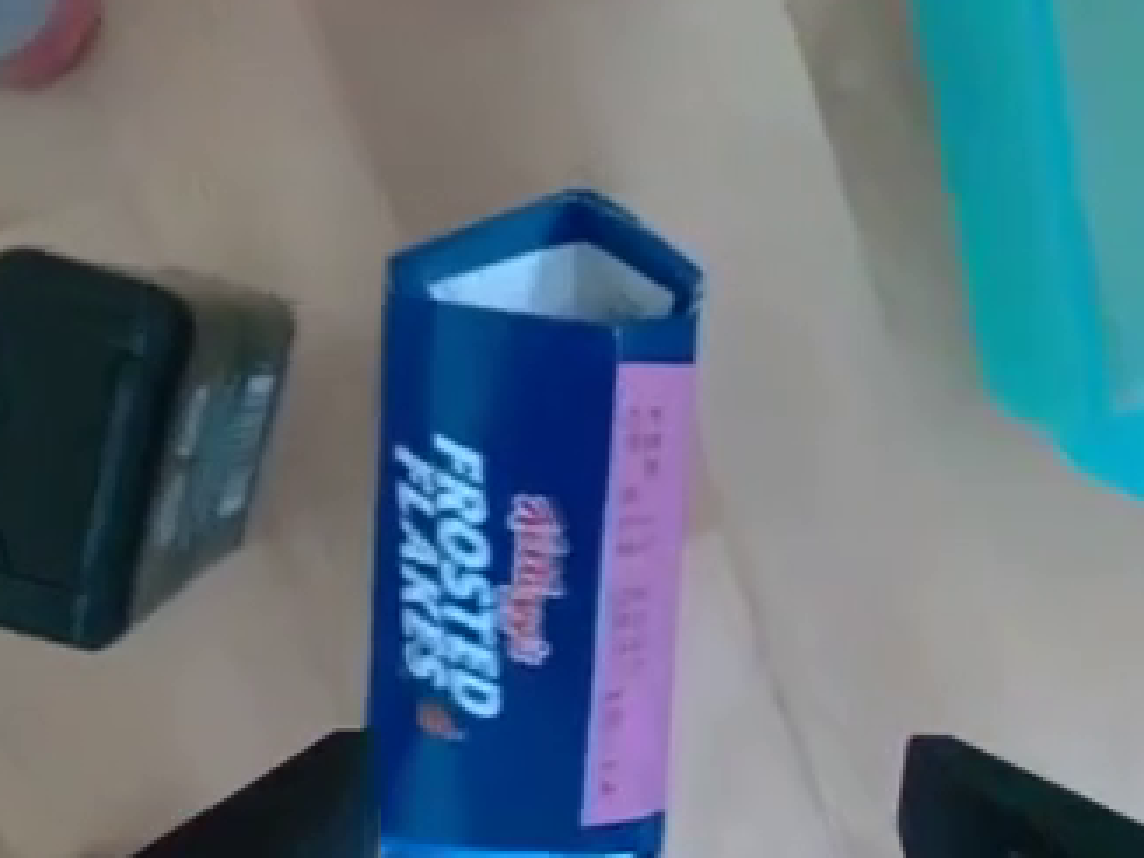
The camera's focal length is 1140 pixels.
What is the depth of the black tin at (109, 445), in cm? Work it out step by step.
Real span: about 5.7 cm
Opposite edges: (75, 645), (139, 276)
Apparent span = sqrt((139 - 75)^2 + (645 - 276)^2) = 375 px
Distance = focal length * real span / apparent span = 1140 * 5.7 / 375 = 17.3 cm
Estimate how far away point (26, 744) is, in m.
0.267
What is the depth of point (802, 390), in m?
0.251
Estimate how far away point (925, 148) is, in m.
0.240
